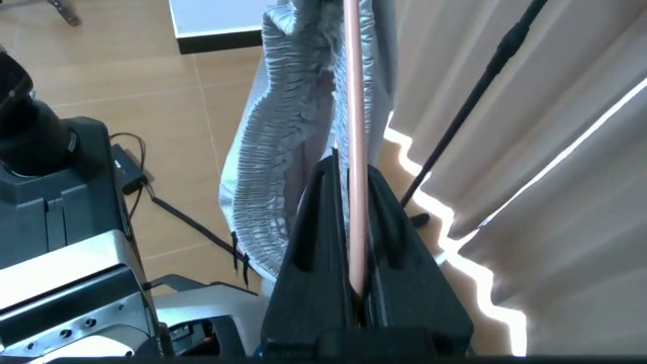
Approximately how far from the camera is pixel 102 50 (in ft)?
5.46

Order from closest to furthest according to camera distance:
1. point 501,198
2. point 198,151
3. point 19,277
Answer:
1. point 19,277
2. point 501,198
3. point 198,151

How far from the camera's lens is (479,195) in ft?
3.43

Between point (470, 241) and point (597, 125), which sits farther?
point (470, 241)

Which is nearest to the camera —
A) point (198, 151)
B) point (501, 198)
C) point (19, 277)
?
point (19, 277)

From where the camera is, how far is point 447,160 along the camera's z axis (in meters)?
1.11

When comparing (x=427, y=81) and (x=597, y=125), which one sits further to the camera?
(x=427, y=81)

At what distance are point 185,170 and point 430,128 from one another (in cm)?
95.5

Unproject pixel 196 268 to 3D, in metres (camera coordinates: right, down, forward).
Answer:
(-0.421, 0.289, 1.100)

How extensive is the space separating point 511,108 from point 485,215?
383mm

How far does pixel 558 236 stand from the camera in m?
0.84

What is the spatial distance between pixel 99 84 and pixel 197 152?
2.173ft

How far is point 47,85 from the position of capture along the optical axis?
59.74 inches

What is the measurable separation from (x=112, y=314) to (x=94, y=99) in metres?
1.46

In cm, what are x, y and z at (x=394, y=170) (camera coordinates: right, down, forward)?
(29.1, -4.9, 129.7)

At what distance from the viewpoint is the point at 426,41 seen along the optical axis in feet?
3.33

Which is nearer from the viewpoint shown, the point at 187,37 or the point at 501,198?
the point at 501,198

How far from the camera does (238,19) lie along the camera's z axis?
5.685 feet

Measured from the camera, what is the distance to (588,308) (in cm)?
84.6

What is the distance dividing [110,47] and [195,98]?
62.2cm

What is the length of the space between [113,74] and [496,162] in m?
1.71

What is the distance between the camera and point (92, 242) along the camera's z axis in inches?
15.85

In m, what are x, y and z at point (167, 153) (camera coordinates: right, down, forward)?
(-0.636, -0.122, 1.346)
